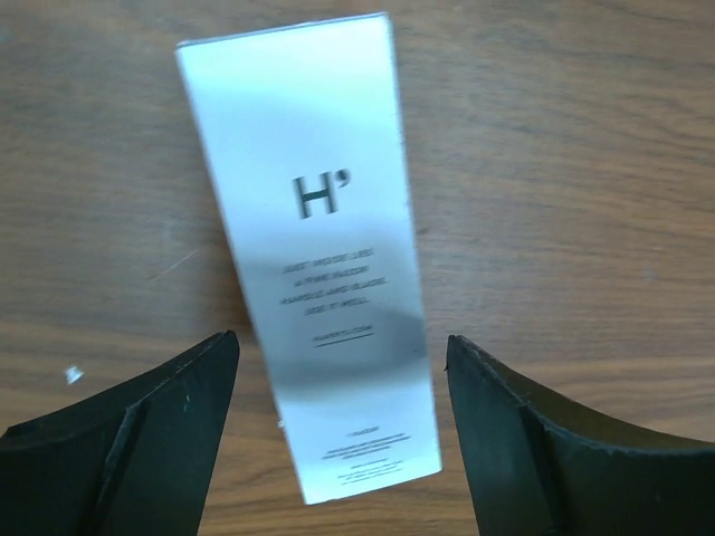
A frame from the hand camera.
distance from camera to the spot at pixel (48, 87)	0.139 m
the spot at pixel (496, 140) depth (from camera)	0.167 m
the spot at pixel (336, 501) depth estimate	0.218 m
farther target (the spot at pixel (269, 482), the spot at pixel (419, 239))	the spot at pixel (269, 482)
